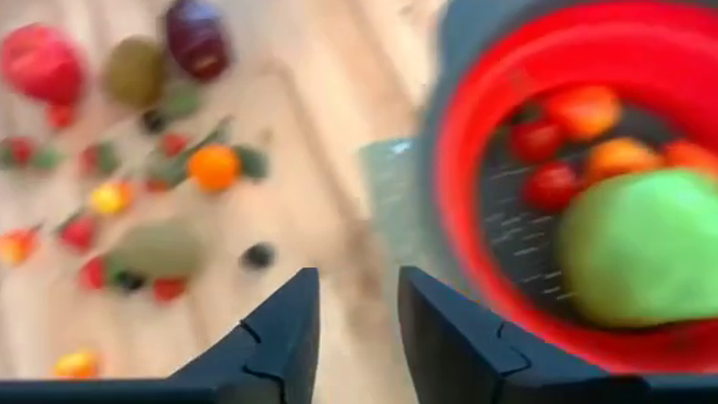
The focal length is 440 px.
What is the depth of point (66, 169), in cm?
46.3
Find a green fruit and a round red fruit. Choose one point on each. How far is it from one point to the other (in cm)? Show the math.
Green fruit: at (660, 237), depth ≈ 17.5 cm
Round red fruit: at (552, 187), depth ≈ 23.4 cm
Offset in the image plane ≈ 2.8 cm
Depth offset = 23.4 − 17.5 = 5.9 cm
Straight-line distance = √(offset in the image plane² + depth offset²) = √(2.8² + 5.9²) = 6.5 cm
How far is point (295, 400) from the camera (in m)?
0.072
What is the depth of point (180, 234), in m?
0.396
